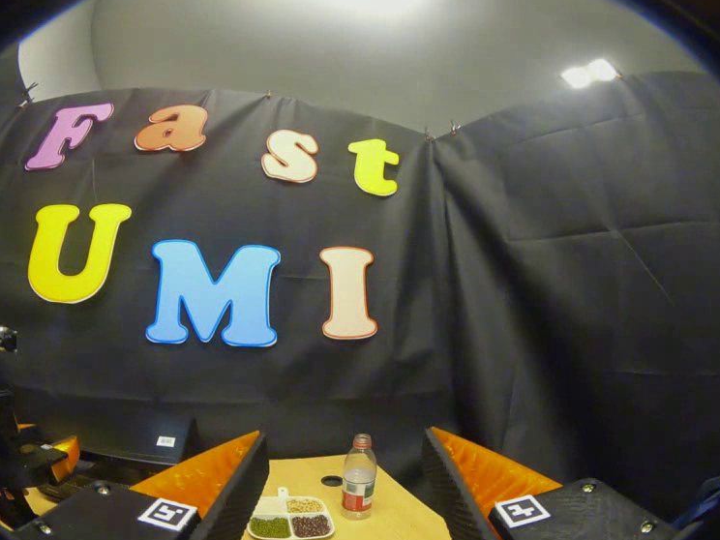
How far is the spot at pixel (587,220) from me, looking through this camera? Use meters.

0.640 m

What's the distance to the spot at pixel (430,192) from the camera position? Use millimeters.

1062 mm

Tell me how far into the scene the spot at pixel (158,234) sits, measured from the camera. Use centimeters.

66.2 cm

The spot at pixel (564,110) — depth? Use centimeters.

72.5 cm

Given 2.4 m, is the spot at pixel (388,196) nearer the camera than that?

Yes

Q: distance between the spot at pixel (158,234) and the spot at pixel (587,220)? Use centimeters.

109.4 cm

